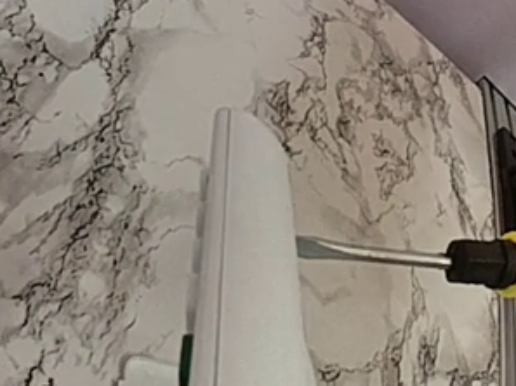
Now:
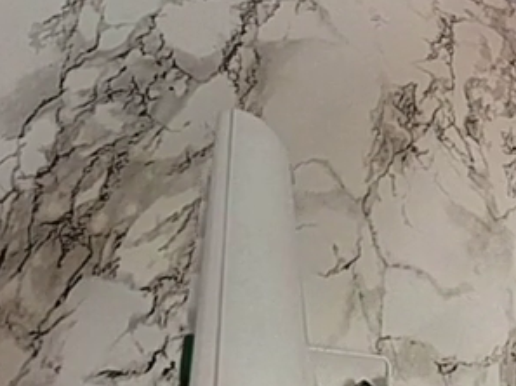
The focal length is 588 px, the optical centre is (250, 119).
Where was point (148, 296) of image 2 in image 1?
[20, 305]
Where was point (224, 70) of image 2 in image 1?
[96, 57]
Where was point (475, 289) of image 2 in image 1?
[352, 294]
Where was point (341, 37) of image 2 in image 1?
[215, 29]
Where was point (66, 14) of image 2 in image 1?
out of view
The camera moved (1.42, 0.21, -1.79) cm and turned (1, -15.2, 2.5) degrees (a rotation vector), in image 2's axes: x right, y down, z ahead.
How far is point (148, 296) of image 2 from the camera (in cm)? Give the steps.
Match in image 1: (20, 305)
Lens distortion: too large to triangulate
Estimated depth ~ 21.9 cm
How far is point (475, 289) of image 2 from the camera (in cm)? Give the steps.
Match in image 1: (352, 294)
Lens distortion: too large to triangulate
Estimated depth ~ 28.7 cm
